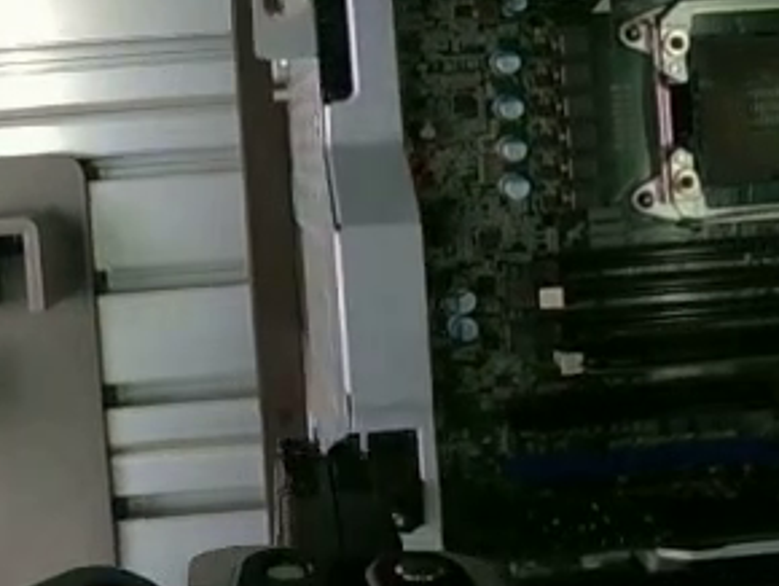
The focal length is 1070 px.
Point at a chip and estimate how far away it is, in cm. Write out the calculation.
Pixel: (777, 90)
Edges: (776, 12), (776, 184)
Size in the image = 184 - 12 = 172 px
Real size ~ 5.8 cm
Depth = focal length * real size / size in the image = 1070 * 5.8 / 172 = 36.1 cm
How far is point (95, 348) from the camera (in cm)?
36.6
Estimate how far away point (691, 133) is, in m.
0.356
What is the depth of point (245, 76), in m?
0.354
